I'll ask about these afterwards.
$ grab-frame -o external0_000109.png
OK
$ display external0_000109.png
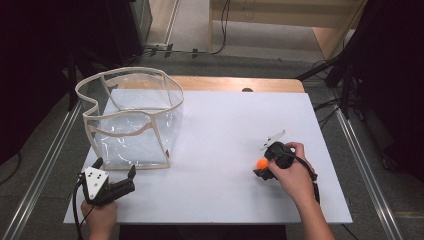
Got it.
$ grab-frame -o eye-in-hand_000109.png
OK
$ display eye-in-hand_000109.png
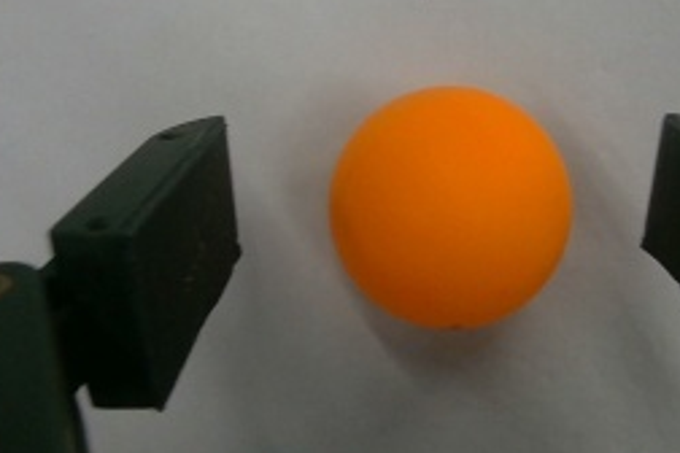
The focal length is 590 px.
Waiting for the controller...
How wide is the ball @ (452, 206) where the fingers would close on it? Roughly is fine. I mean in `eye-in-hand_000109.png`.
4 cm
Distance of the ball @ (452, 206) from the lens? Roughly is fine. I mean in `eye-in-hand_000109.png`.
9 cm
